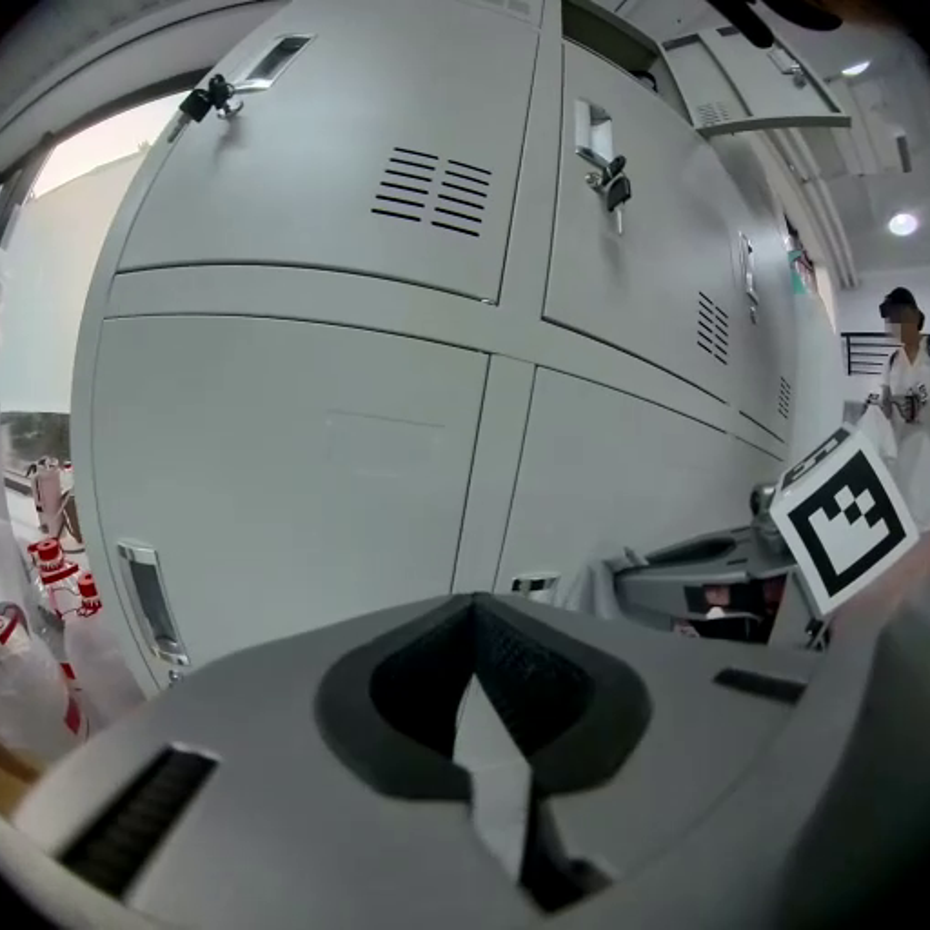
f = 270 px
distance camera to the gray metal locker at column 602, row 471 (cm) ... 19.2
